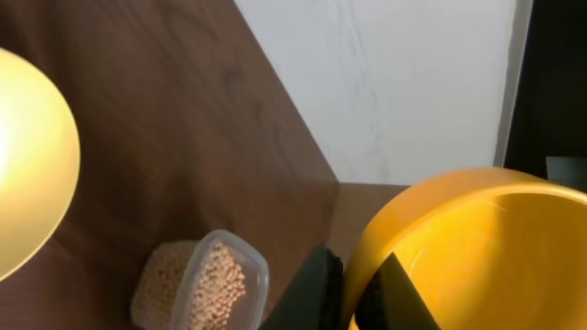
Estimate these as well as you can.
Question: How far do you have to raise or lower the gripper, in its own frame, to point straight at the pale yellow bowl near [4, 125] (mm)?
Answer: 35 mm down

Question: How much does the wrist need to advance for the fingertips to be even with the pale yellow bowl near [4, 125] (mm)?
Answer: ~136 mm

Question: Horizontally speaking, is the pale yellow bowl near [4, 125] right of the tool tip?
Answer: No

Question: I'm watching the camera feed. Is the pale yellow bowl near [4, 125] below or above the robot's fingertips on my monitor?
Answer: Above

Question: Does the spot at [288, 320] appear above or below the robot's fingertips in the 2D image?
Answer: Below

